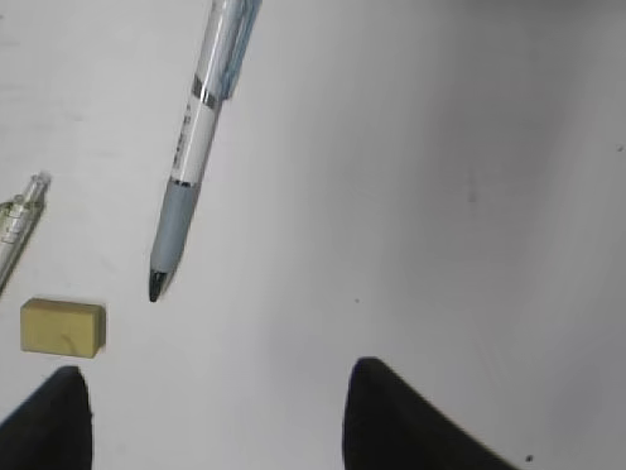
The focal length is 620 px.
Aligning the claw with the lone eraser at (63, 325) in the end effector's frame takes 6 centimetres left and 5 centimetres down.
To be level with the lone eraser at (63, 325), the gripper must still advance 14 centimetres.
